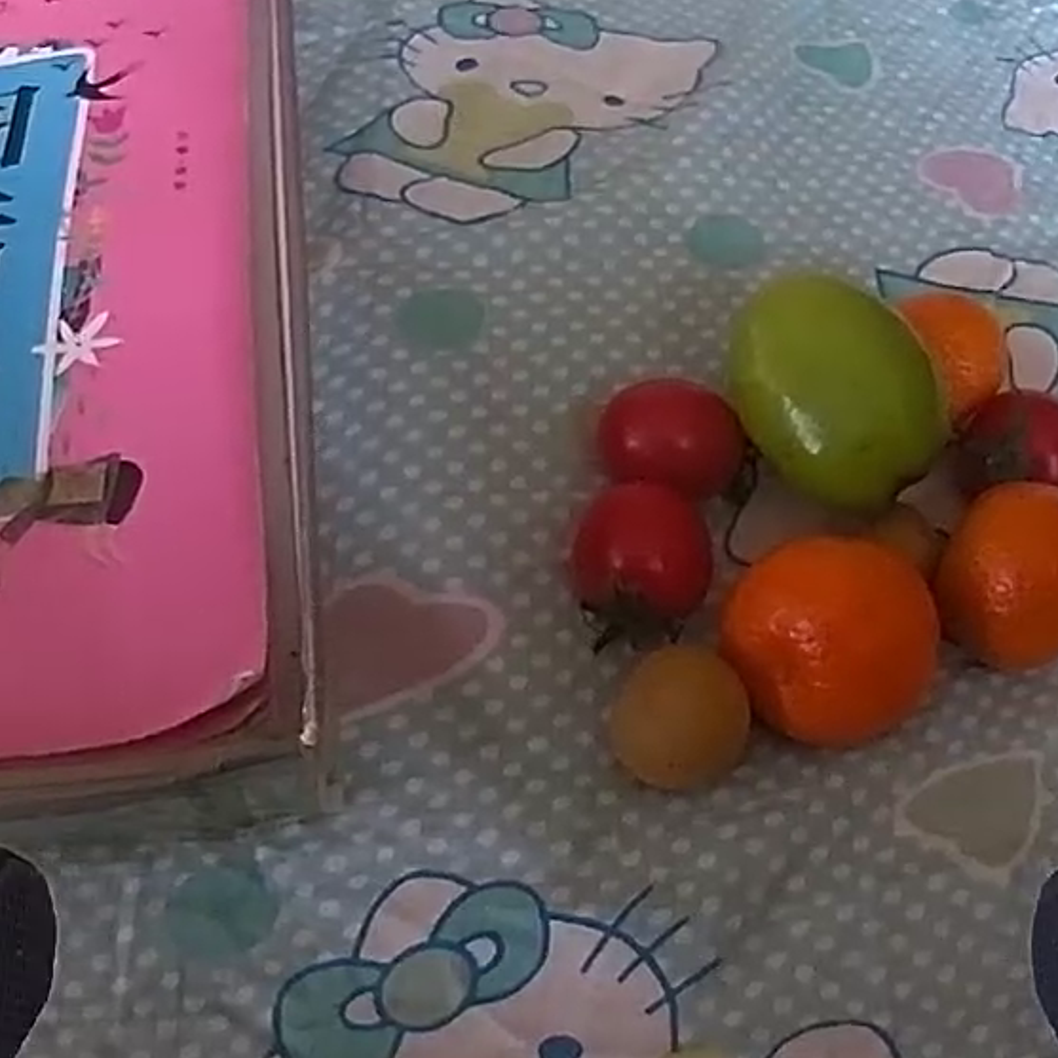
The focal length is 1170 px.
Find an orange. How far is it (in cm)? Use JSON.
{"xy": [1026, 574], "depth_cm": 22.5}
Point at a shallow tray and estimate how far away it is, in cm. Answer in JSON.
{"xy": [285, 289], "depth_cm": 23.8}
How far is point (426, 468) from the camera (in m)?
0.251
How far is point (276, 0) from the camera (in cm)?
28.7
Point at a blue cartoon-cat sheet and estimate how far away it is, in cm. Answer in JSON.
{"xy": [770, 80], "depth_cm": 33.7}
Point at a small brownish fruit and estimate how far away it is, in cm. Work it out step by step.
Location: (679, 717)
Edges: (680, 644), (680, 793)
Apparent size = 793 - 644 = 149 px
Physical size ≈ 2.8 cm
Distance from the camera = focal length · physical size / apparent size = 1170 · 2.8 / 149 = 22.0 cm
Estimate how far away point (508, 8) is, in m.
0.348
